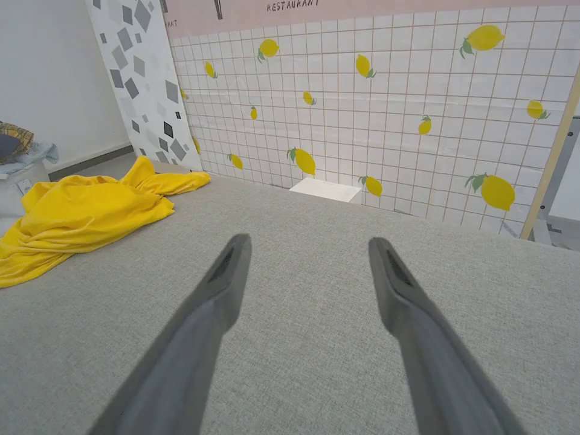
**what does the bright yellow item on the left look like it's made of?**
fabric

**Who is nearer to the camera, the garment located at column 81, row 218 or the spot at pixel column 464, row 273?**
the spot at pixel column 464, row 273

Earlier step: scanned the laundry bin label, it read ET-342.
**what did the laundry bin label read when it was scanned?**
The laundry bin label read ET-342.

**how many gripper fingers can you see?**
two

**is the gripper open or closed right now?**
open

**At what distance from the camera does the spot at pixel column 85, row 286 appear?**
32.3 cm

